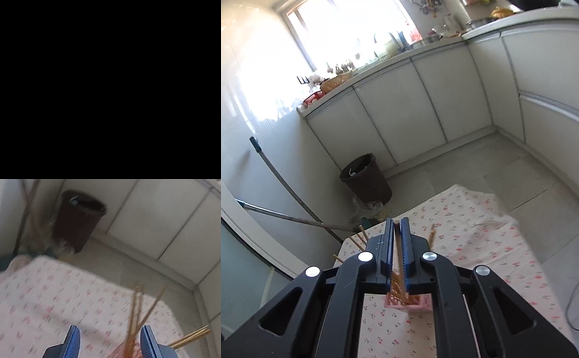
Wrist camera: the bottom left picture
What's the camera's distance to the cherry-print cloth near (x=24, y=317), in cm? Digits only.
38.8

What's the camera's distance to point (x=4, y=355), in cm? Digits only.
30.0

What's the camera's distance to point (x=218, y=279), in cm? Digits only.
120.6

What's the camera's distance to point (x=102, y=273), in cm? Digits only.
109.8

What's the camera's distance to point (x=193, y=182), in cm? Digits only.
100.7

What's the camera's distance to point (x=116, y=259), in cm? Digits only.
129.2

